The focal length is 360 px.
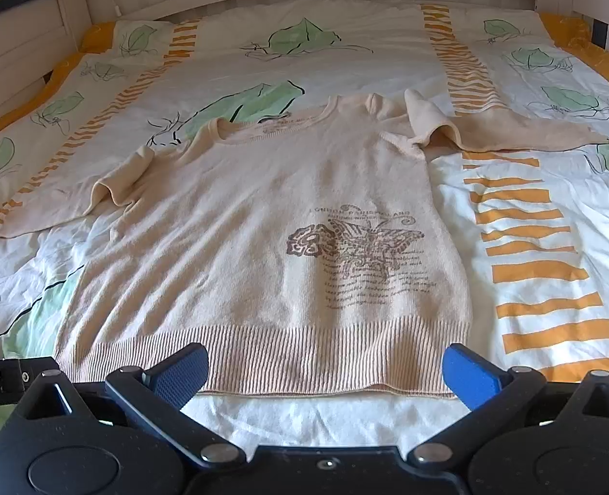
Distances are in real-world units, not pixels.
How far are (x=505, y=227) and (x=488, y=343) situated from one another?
0.124 meters

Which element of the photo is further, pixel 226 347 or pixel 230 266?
pixel 230 266

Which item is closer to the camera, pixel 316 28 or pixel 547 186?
pixel 547 186

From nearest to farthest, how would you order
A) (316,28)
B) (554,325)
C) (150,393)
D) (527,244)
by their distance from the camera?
(150,393) < (554,325) < (527,244) < (316,28)

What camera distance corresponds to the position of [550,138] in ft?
1.304

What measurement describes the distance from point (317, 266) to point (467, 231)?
0.454ft

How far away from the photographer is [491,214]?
30.8 cm

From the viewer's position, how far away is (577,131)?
16.02 inches

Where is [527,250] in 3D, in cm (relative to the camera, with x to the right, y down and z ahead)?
(18.8, 0.1, 26.4)

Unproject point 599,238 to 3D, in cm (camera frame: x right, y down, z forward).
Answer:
(27.8, -1.2, 25.9)

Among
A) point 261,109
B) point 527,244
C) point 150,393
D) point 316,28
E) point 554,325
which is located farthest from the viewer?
point 316,28

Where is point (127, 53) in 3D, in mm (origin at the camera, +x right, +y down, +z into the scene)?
(-643, -696, 1045)

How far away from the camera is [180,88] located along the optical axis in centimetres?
77.6

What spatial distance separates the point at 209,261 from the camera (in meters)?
0.311

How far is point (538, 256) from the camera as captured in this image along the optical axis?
0.257 m

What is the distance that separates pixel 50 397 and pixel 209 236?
0.267 m

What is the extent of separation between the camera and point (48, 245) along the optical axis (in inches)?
15.79

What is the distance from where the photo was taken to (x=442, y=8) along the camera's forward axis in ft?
2.980

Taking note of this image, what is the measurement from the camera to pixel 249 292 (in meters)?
0.276

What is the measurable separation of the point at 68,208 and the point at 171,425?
519 millimetres

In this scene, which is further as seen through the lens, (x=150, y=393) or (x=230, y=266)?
(x=230, y=266)

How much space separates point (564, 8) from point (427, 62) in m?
0.724

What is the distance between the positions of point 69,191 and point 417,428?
588 millimetres
